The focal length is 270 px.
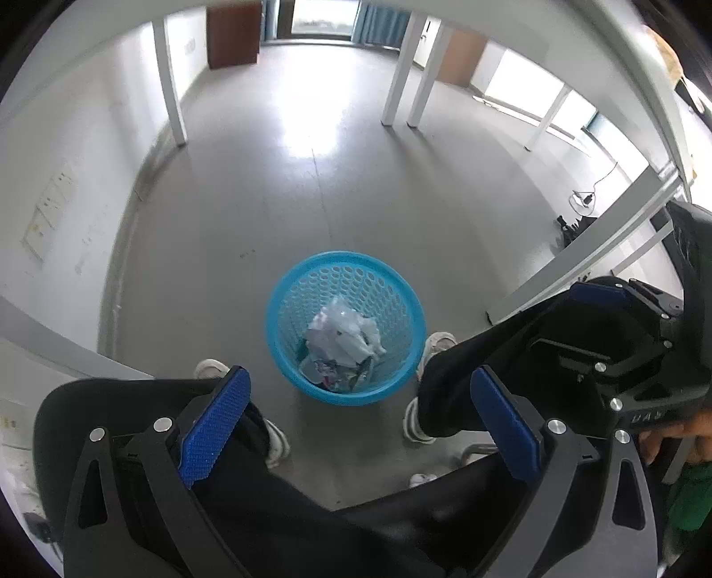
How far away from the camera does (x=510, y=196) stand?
1132mm

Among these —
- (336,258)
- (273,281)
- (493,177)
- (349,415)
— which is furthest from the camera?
(493,177)

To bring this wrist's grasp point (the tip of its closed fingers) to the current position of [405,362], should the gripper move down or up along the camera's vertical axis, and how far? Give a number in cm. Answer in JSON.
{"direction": "down", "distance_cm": 8.2}

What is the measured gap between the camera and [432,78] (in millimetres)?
959

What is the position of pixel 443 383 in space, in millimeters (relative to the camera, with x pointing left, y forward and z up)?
(-156, 472, -165)

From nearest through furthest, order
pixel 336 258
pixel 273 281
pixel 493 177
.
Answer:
pixel 336 258 < pixel 273 281 < pixel 493 177

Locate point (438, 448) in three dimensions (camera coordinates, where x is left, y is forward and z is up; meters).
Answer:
(-0.200, 0.598, -0.391)

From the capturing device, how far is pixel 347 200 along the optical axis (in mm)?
909

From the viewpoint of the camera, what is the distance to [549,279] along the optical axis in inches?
21.48

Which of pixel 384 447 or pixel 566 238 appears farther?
pixel 566 238

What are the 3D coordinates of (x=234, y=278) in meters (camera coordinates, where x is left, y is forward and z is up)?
(0.350, 0.709, 0.044)

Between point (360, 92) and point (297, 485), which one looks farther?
point (360, 92)

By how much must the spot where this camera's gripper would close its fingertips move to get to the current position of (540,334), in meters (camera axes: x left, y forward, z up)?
(-0.213, 0.138, -0.012)

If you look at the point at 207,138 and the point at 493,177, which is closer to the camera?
the point at 207,138

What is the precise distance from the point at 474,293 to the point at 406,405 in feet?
1.384

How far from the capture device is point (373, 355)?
589mm

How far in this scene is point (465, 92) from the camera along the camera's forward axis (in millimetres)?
1834

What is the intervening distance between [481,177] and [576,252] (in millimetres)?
842

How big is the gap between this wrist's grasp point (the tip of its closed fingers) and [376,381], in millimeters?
431

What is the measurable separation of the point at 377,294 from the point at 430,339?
0.210 meters

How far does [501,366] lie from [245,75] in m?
2.207

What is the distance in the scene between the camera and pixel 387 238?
0.863m

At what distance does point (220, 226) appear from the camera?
77.6 cm

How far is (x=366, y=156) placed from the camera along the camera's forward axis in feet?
3.434

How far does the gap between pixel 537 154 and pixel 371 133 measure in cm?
135.1

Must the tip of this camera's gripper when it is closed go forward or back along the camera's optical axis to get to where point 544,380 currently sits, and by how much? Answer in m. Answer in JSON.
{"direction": "forward", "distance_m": 0.106}

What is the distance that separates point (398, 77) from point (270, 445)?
1.417 m
